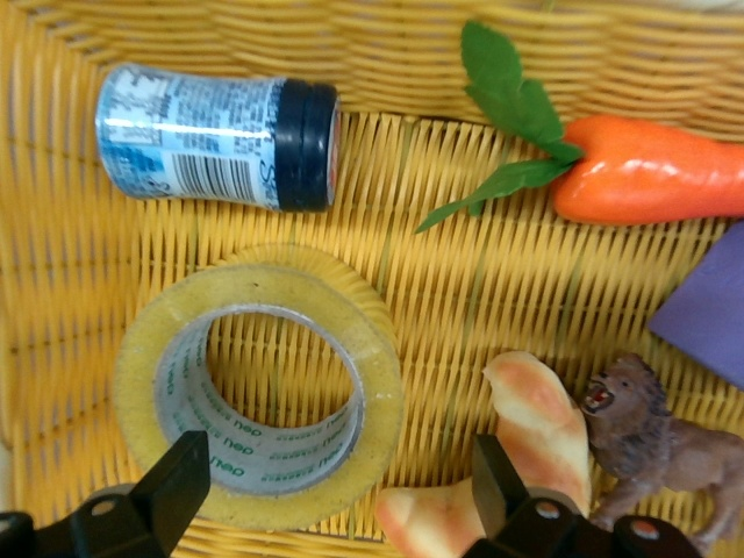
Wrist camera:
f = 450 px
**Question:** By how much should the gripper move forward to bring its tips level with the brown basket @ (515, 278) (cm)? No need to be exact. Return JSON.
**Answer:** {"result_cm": 5}

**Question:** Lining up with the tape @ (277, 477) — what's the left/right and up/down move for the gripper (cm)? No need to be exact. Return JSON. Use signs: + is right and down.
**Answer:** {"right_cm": -3, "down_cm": 3}

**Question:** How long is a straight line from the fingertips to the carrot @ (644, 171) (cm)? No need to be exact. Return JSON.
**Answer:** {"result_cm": 15}

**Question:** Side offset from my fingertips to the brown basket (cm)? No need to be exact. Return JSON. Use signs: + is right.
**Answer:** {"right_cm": 8}

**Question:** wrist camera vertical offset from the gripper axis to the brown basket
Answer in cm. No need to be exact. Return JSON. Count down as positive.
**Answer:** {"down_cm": -6}

